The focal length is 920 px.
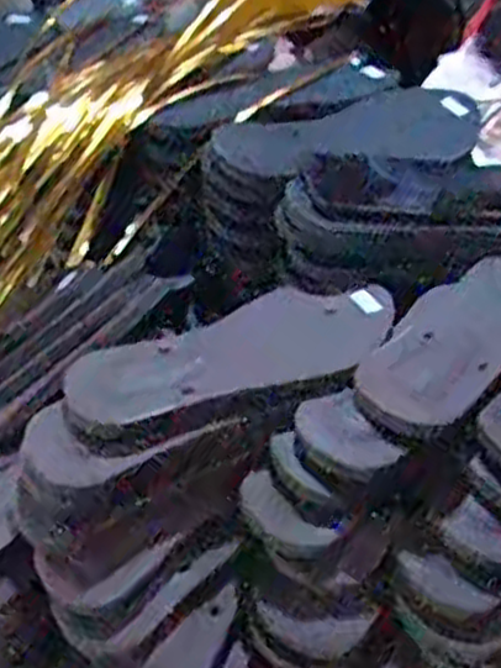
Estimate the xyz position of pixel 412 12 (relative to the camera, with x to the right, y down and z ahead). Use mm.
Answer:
(176, -348, 986)

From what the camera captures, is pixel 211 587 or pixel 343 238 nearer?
pixel 211 587

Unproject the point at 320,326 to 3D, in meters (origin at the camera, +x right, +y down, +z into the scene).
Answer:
(0.047, -0.005, 0.628)

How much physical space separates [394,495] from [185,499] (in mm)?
126

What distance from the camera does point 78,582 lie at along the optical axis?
557 millimetres

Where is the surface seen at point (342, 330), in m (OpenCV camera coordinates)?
(0.062, -0.003, 0.623)

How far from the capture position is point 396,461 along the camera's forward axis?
0.56 meters

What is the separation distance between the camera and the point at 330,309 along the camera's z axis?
642 millimetres

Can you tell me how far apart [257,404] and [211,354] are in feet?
0.18

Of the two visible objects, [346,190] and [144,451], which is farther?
[346,190]

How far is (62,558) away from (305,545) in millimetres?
147

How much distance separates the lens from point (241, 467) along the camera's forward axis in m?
0.57

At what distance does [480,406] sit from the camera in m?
0.56

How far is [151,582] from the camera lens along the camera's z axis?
1.840ft

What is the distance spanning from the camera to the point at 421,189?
66.3 cm

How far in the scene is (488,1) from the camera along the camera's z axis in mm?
971

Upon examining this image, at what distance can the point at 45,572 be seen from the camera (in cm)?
55.6

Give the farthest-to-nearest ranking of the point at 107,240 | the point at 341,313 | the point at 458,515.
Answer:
the point at 107,240
the point at 341,313
the point at 458,515

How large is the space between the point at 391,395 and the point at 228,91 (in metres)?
0.38

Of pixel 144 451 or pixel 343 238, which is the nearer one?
pixel 144 451

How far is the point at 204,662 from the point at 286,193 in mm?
328

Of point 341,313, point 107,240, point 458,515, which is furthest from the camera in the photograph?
point 107,240

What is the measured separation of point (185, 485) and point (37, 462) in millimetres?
92
